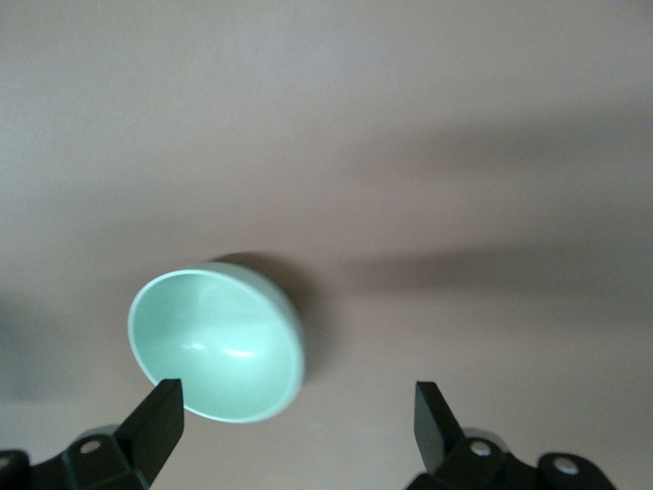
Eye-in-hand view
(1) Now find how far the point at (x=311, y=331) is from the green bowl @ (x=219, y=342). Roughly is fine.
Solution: 3 inches
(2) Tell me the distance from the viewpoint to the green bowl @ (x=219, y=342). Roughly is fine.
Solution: 13 inches
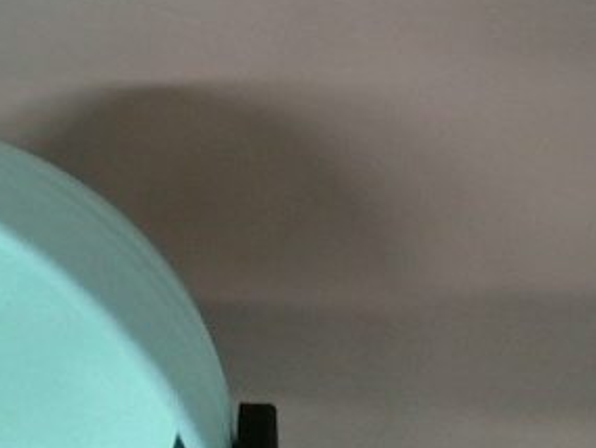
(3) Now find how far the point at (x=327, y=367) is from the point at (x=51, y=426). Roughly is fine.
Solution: 3 inches
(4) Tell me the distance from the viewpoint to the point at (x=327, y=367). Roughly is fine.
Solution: 8 inches
